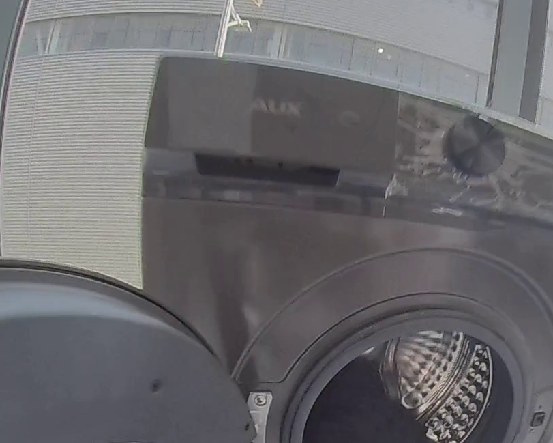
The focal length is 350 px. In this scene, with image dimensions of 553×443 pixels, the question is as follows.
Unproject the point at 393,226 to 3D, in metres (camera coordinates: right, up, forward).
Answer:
(0.104, -0.003, 0.309)

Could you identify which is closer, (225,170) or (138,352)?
(138,352)

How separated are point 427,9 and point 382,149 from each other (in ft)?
2.932

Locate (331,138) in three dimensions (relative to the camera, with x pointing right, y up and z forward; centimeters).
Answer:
(4.3, 6.9, 29.9)

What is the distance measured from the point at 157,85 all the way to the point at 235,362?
0.249 m

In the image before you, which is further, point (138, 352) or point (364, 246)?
point (364, 246)

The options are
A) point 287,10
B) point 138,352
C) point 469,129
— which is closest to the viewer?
point 138,352

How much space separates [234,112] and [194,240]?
0.109m

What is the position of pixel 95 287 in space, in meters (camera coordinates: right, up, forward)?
(-0.092, -0.029, 0.177)

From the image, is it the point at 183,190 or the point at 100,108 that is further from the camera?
the point at 100,108

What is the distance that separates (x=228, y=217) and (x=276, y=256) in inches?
2.06

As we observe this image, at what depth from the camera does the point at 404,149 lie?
30.0cm

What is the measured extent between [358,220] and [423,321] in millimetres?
125

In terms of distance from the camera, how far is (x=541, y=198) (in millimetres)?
300

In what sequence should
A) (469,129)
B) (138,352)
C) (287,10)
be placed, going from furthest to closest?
(287,10) → (469,129) → (138,352)

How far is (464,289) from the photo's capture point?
0.321 metres

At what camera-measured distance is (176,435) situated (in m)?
0.201

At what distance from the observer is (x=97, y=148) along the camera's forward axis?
0.961 metres

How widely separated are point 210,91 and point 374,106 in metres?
0.137

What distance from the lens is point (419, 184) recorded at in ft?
0.982

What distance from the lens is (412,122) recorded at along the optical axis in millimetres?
303

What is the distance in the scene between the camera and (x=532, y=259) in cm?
31.3

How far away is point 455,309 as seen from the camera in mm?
326
